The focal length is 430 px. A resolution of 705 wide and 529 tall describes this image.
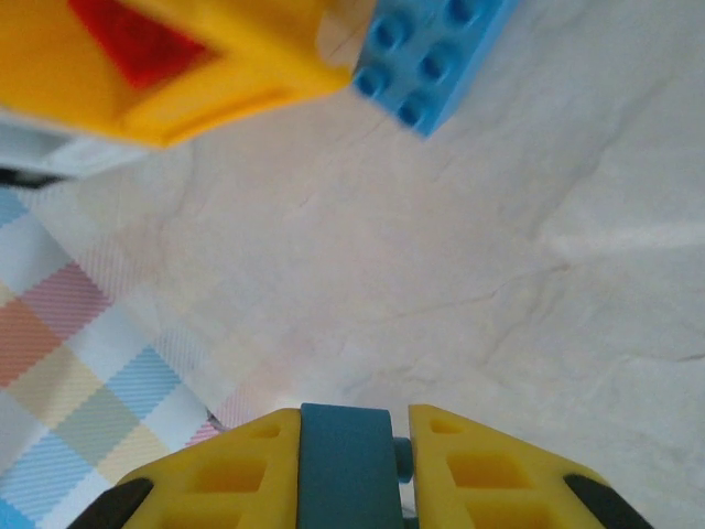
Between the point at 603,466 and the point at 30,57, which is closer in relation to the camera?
the point at 30,57

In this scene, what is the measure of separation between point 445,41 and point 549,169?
0.181ft

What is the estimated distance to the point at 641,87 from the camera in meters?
0.113

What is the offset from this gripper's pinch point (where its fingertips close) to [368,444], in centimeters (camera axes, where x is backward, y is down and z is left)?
(1.5, -0.3, -0.2)

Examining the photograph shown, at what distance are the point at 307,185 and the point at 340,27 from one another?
0.259 feet

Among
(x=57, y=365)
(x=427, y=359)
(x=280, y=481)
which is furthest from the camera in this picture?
(x=57, y=365)

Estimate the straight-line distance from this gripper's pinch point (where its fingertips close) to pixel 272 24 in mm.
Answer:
102

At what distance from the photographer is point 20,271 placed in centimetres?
59.7

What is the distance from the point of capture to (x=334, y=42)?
15.6 cm

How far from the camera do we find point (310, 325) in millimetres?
307

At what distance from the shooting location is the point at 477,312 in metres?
0.202

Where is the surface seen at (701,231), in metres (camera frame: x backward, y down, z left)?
(-0.126, -0.010, -0.104)

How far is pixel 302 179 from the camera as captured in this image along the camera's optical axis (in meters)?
0.213

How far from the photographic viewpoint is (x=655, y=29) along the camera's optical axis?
0.104 m

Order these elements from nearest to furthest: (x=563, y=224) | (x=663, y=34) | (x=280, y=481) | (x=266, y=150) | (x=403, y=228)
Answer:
(x=280, y=481) < (x=663, y=34) < (x=563, y=224) < (x=403, y=228) < (x=266, y=150)

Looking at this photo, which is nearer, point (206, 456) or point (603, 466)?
point (206, 456)

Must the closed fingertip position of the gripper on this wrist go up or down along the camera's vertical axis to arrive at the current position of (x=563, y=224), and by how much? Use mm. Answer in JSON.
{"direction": "up", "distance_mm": 50}

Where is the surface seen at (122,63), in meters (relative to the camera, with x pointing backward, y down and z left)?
(-0.164, -0.077, 0.086)

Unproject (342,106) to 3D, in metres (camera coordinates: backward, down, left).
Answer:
(-0.172, -0.063, 0.002)

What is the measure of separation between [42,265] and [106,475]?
0.329 metres

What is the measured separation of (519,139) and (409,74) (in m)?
0.043

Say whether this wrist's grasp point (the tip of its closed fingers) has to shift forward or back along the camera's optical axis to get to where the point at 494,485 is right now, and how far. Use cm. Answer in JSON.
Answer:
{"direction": "back", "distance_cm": 2.1}

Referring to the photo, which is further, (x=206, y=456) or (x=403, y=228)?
(x=403, y=228)

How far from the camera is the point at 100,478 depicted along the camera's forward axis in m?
0.644

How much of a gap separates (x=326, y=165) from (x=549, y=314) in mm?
115

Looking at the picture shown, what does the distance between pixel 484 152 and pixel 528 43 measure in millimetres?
37

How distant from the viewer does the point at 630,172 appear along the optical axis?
127mm
